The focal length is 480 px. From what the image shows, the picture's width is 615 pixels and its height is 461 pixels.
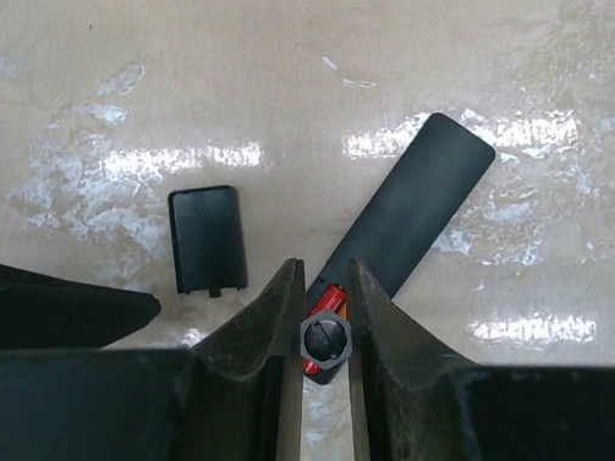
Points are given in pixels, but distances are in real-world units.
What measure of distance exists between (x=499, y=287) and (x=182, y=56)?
8.24 inches

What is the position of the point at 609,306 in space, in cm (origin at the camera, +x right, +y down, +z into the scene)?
(15.0, 3.8, 23.1)

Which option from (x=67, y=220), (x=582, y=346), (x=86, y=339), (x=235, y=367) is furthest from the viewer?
(x=67, y=220)

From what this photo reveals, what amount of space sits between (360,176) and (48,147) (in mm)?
183

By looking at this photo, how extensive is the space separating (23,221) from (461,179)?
0.250m

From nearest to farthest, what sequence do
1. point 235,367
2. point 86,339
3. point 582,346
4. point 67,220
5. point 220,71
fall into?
point 235,367, point 86,339, point 582,346, point 220,71, point 67,220

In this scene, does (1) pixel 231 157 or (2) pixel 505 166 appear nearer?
(2) pixel 505 166

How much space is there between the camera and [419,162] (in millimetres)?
231

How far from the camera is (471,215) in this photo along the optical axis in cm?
24.1

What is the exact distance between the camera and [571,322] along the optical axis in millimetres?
235

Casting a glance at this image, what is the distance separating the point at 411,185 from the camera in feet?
0.764

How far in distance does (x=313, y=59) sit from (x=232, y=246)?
0.355ft

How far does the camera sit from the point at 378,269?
240 millimetres

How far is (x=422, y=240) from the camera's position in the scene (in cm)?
23.4

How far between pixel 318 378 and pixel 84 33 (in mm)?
232

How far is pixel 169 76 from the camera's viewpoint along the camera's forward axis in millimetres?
267

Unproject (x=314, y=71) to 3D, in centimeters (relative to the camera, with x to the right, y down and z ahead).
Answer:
(0.4, -8.4, 25.1)

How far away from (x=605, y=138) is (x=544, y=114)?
3.2cm

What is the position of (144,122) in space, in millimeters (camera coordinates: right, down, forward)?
(-91, -60, 271)

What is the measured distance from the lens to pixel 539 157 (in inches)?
9.14

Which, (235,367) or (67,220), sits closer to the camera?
(235,367)

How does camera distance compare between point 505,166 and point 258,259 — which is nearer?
point 505,166

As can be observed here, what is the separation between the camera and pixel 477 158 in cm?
22.5
